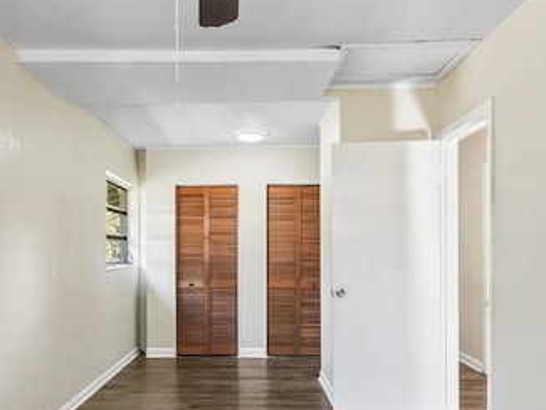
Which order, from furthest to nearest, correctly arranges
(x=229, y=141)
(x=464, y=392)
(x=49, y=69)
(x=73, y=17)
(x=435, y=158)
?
1. (x=229, y=141)
2. (x=464, y=392)
3. (x=435, y=158)
4. (x=49, y=69)
5. (x=73, y=17)

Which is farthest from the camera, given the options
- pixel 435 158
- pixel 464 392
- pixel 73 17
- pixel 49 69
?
pixel 464 392

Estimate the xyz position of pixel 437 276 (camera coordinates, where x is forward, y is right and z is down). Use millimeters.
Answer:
(3431, 1123, 507)

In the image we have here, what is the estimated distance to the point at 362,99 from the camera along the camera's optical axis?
12.0 feet

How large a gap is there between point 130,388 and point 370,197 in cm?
260

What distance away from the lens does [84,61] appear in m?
2.85

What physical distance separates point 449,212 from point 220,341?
3085mm

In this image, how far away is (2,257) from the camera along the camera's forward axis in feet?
8.52

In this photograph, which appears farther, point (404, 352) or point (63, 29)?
point (404, 352)

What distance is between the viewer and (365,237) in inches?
136

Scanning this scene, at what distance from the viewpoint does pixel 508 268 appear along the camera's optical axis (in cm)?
252

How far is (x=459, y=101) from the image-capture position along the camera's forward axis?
3.23m

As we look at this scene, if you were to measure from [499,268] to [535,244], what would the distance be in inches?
12.3

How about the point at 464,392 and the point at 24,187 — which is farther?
the point at 464,392

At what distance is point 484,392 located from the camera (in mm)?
4167

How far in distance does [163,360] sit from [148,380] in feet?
2.73

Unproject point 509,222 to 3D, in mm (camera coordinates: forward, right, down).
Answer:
(2529, 1171, 100)

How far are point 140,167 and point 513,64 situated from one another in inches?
161

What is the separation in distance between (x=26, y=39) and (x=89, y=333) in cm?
232

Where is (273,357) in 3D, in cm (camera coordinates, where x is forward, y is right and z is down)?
(539, -2, 173)

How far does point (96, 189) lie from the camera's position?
419 cm

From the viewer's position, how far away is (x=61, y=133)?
11.3 feet

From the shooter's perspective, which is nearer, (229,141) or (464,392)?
(464,392)
